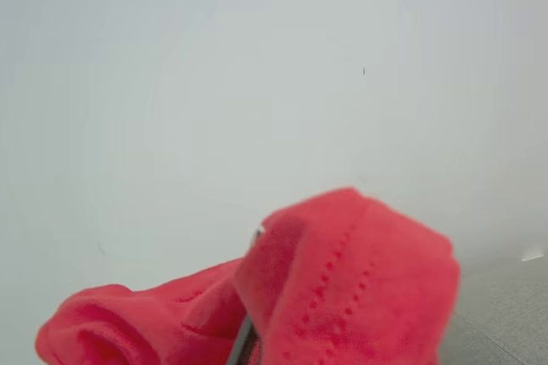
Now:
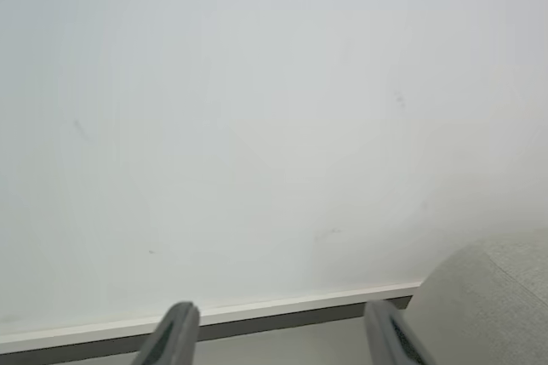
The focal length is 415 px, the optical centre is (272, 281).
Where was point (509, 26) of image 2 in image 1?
[446, 103]
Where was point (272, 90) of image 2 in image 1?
[254, 192]
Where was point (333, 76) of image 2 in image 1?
[302, 172]
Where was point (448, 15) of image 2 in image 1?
[392, 107]
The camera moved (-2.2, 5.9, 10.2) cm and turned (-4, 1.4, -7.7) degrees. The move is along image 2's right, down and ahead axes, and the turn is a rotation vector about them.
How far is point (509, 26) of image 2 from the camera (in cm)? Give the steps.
Match in image 1: (446, 103)
Lens distortion: too large to triangulate
Depth ≈ 58.9 cm
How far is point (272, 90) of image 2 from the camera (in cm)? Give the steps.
Match in image 1: (254, 192)
Lens distortion: small
Corrected for the turn = (254, 192) rotated by (4, -1.4, 7.7) degrees = (258, 159)
Parallax in y = 159 − 90 = 69 px
Pixels from centre = 159 − 281 = -122 px
Depth = (focal length × move down − pixels from centre × move ahead) / parallax = (415 × 5.9 − (-122) × 10.2) / 69 = (2448.5 − (-1244.4)) / 69 = 3692.9 / 69 = 53.5 cm
